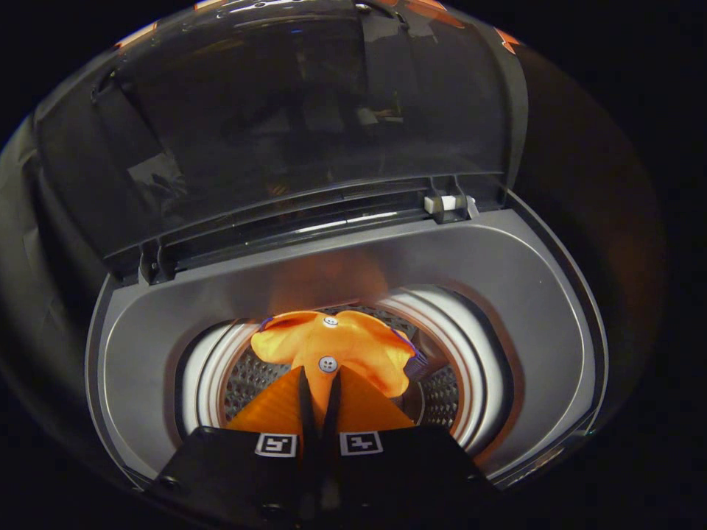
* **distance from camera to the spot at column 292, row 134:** 12 cm
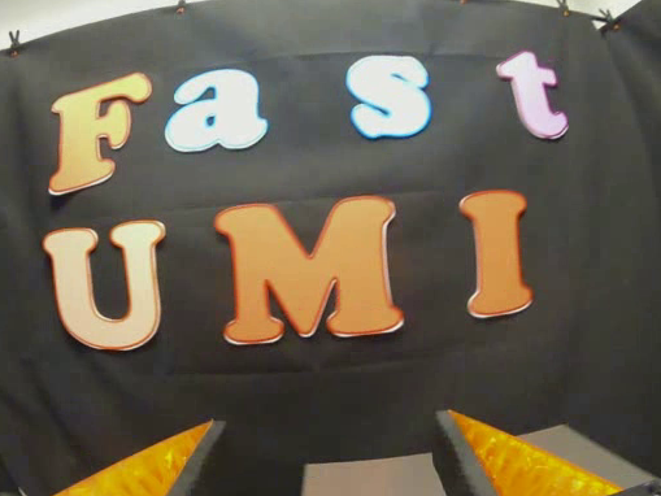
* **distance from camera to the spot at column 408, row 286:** 89 cm
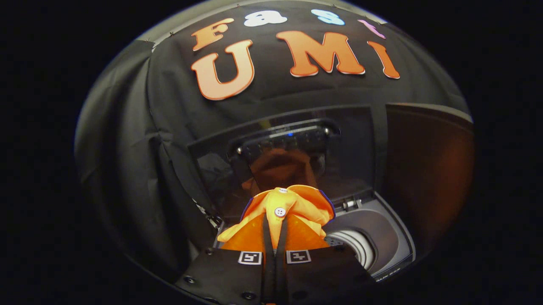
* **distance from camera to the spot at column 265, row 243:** 8 cm
